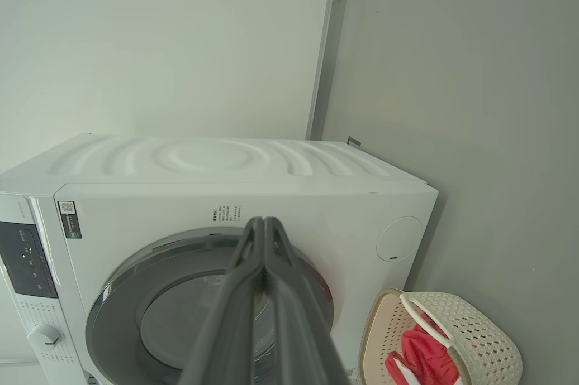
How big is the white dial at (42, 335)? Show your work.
Actual span ~ 4.8 cm
Edge pixels: (33, 327), (54, 347)
Span in pixels = sqrt((54 - 33)**2 + (347 - 327)**2) = 29 px
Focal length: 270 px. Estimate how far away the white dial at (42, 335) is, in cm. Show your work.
Depth = focal length * actual span / span in pixels = 270 * 4.8 / 29 = 44.7 cm
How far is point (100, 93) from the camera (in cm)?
79.3
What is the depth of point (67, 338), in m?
0.45
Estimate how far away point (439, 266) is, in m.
0.49
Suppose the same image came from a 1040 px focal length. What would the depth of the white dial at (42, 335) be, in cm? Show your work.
Depth = focal length * actual span / span in pixels = 1040 * 4.8 / 29 = 172.1 cm
